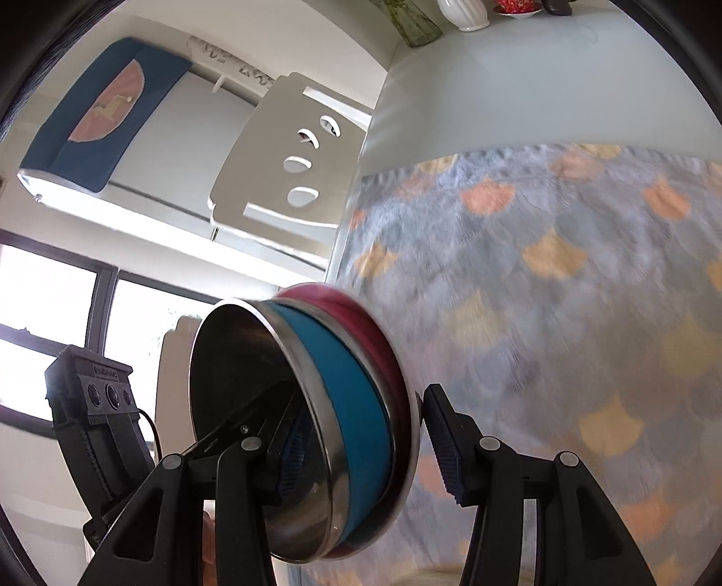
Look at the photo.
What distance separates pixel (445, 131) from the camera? That's 280 mm.
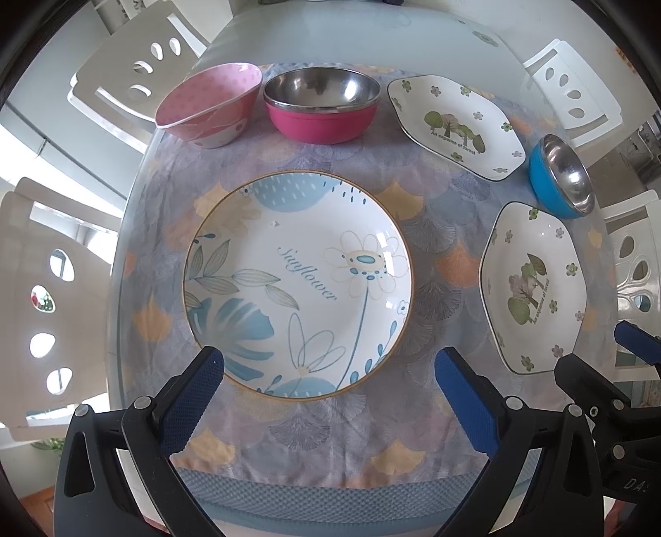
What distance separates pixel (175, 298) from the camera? That's 200 mm.
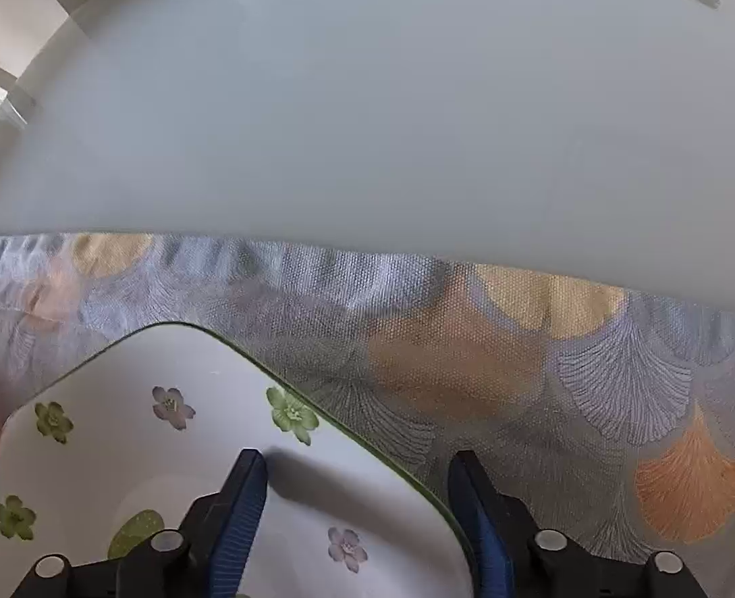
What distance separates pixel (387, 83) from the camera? That's 195 mm.
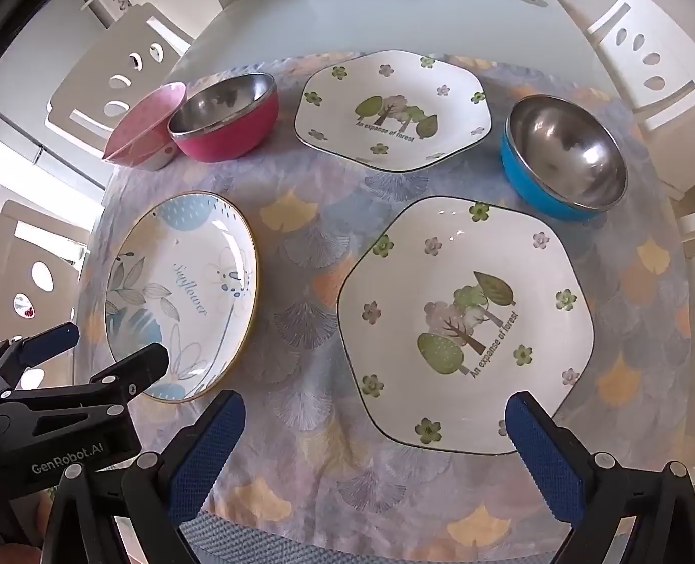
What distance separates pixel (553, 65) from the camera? That's 242 mm.
